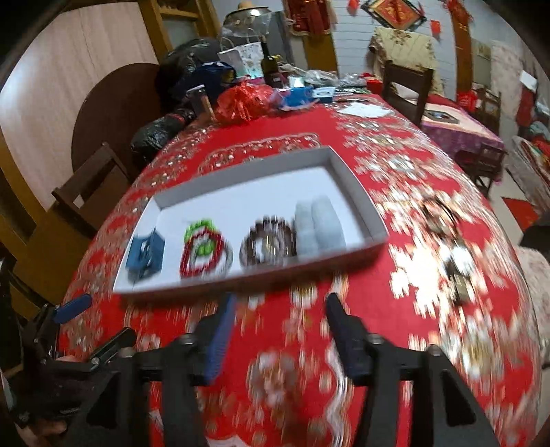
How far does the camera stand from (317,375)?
151 millimetres

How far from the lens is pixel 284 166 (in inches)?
13.41

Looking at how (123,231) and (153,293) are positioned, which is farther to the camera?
(123,231)

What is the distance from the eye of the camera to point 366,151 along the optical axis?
1.163 ft

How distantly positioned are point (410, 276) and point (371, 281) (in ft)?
0.15

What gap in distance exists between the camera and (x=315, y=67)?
1868 mm

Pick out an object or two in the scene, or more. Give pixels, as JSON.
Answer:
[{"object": "red bead bracelet", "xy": [203, 258]}]

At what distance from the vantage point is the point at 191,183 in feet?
1.14

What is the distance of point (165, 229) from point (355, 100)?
740mm

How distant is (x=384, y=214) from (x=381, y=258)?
0.07m

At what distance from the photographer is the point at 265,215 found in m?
0.29

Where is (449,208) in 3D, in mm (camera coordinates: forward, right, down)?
(224, 244, -51)

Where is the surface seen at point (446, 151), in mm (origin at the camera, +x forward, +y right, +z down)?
(1195, 1384, -757)

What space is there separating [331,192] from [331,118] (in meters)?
0.36

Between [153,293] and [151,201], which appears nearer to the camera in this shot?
[153,293]

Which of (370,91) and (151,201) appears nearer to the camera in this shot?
(151,201)

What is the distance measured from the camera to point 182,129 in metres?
0.91

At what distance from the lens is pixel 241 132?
555 millimetres
